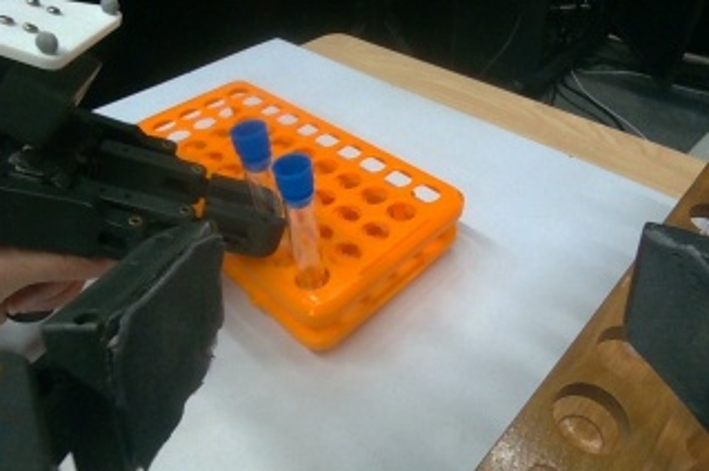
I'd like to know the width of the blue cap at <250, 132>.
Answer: Around 1.5 cm across.
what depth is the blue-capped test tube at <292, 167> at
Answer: 19.3 cm or so.
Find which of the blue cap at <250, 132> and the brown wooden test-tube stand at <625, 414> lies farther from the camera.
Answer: That would be the blue cap.
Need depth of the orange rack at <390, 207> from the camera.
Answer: Roughly 28.4 cm from the viewpoint.
